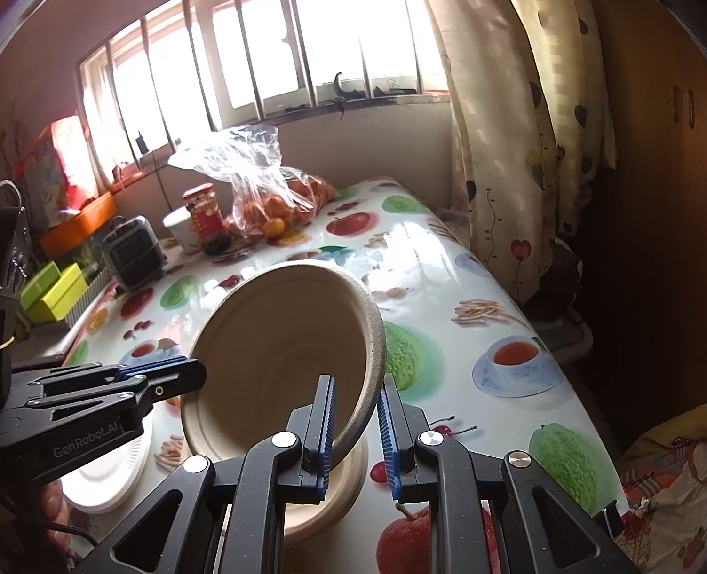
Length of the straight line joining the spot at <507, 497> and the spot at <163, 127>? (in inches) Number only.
37.1

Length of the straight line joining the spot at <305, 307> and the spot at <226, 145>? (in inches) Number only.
20.3

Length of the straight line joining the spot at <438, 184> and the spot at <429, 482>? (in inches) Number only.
31.5

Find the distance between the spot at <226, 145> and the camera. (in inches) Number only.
20.2

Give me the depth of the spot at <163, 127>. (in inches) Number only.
23.5

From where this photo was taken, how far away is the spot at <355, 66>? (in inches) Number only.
24.6

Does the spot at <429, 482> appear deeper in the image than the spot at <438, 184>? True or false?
false

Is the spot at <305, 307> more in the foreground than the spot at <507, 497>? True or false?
false

